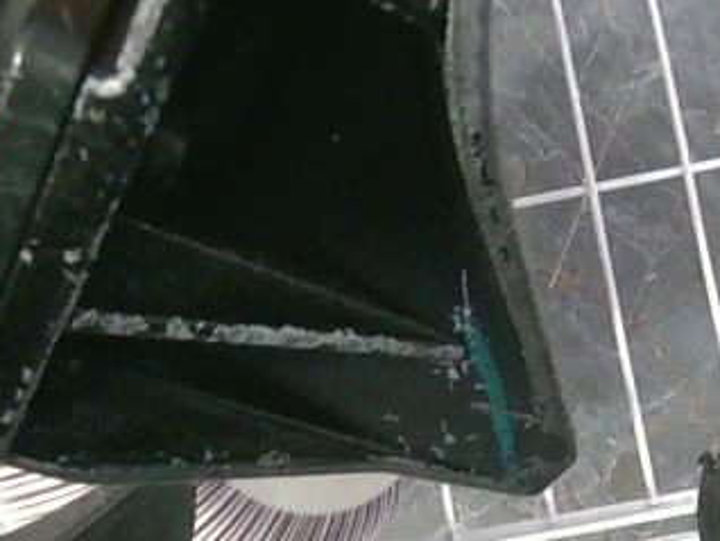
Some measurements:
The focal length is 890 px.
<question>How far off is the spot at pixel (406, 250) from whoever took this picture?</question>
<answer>Around 3.8 inches.</answer>
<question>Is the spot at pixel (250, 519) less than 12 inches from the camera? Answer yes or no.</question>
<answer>Yes.</answer>
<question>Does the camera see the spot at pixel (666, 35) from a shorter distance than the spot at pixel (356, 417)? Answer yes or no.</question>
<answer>No.</answer>
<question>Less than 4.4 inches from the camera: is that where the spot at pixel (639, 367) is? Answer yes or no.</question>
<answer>No.</answer>
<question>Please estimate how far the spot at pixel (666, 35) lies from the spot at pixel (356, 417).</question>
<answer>Around 8.7 inches.</answer>
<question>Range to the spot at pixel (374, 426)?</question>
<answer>Around 4.5 inches.</answer>
